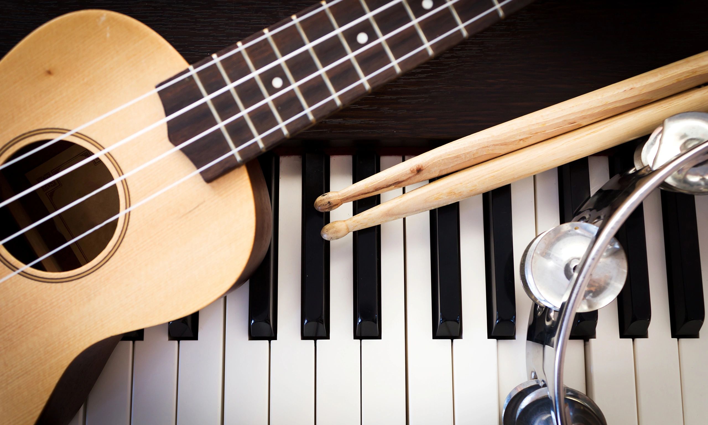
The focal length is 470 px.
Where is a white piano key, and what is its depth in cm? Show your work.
Location: (522, 239)
Endpoints: (500, 413), (528, 177)
Span in the image = sqrt((528 - 500)**2 + (413 - 177)**2) = 238 px
Real span ~ 12.3 cm
Depth = focal length * real span / span in the image = 470 * 12.3 / 238 = 24.3 cm
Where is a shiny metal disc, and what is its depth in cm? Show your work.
Location: (564, 263)
Endpoints: (522, 263), (625, 272)
Span in the image = sqrt((625 - 522)**2 + (272 - 263)**2) = 103 px
Real span ~ 4.4 cm
Depth = focal length * real span / span in the image = 470 * 4.4 / 103 = 20.1 cm
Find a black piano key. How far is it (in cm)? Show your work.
Location: (635, 258)
Endpoints: (625, 144), (638, 336)
Span in the image = sqrt((638 - 625)**2 + (336 - 144)**2) = 192 px
Real span ~ 9.8 cm
Depth = focal length * real span / span in the image = 470 * 9.8 / 192 = 24.0 cm
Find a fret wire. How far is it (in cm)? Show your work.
Location: (215, 115)
Endpoints: (190, 65), (241, 163)
Span in the image = sqrt((241 - 190)**2 + (163 - 65)**2) = 110 px
Real span ~ 4.7 cm
Depth = focal length * real span / span in the image = 470 * 4.7 / 110 = 20.1 cm
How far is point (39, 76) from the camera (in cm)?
20.7
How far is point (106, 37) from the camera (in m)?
0.204
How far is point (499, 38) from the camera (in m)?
0.229
